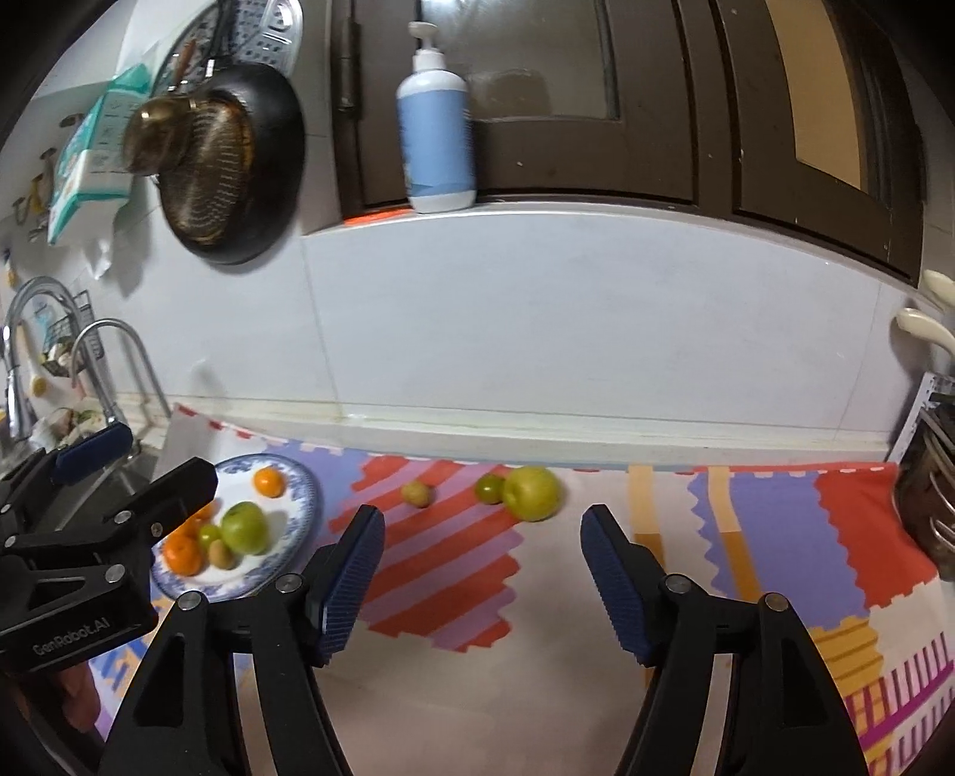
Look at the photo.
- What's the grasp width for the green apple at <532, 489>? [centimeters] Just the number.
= 5.0
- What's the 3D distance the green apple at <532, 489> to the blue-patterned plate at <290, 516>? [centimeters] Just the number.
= 23.1
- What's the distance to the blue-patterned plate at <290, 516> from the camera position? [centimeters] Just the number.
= 31.3
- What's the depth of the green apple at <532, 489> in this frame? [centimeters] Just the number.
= 29.1
